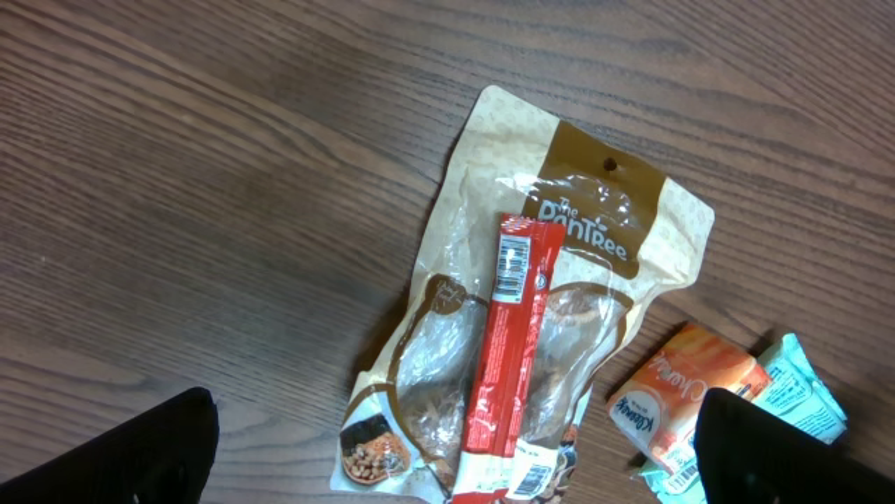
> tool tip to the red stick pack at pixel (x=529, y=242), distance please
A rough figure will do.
14 centimeters
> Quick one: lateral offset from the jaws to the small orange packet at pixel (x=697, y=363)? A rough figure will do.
14 centimeters to the right
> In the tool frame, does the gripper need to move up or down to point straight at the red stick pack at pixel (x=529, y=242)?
Down
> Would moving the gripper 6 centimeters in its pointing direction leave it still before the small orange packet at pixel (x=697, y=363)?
Yes
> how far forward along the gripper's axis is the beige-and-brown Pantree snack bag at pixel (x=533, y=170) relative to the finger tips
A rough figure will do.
15 centimeters
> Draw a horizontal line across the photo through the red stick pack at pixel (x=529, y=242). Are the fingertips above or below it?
Below
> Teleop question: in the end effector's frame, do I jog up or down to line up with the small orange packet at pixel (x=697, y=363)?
Down
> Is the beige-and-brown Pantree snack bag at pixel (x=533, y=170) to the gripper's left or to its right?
Right
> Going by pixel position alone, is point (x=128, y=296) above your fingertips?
Yes
